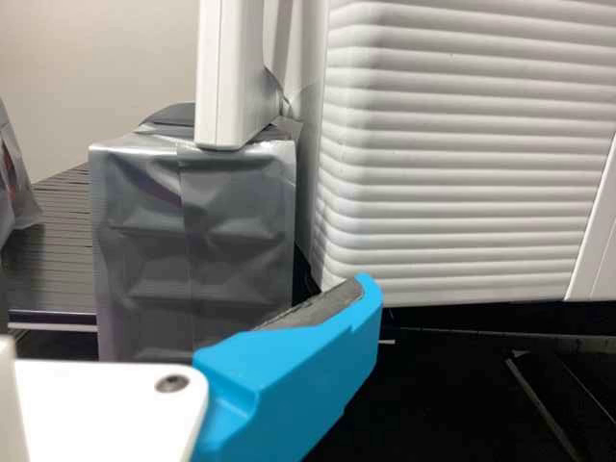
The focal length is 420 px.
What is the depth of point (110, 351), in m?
0.235
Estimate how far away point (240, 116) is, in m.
0.184
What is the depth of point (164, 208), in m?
0.201
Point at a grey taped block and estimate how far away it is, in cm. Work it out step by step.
Pixel: (193, 250)
Edge pixels: (92, 237), (293, 229)
Span in the image = √((293 - 92)² + (237 - 229)²) = 201 px
True span ≈ 9.9 cm
Distance = focal length × true span / span in the image = 420 × 9.9 / 201 = 20.7 cm
